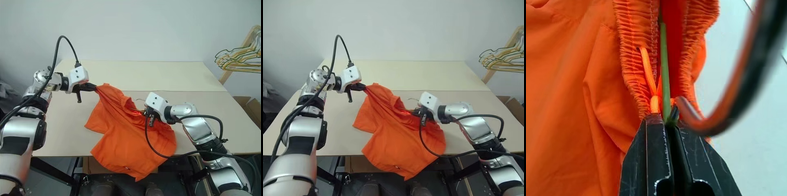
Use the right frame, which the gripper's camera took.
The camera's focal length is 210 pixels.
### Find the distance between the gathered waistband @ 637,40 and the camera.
11 cm.

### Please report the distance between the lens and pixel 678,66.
11 cm.

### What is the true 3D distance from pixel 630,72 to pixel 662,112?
3 cm.

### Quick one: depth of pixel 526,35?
17 cm.

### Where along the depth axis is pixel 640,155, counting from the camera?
7 cm.

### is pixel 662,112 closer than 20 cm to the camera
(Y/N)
Y.

